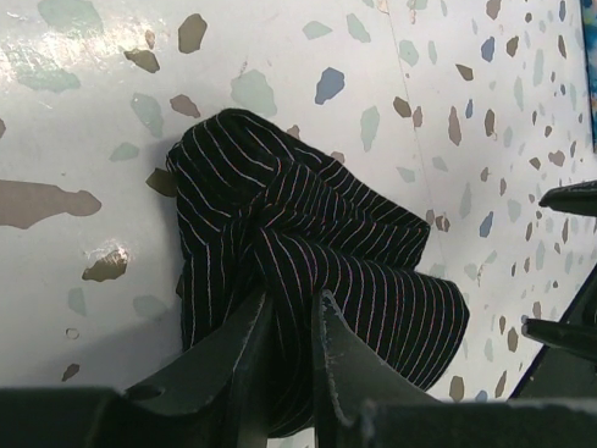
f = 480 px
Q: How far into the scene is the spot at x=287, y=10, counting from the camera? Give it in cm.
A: I'd say 17.3 cm.
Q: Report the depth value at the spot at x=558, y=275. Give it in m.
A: It's roughly 0.361 m from the lens.
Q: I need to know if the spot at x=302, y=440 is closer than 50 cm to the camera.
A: Yes
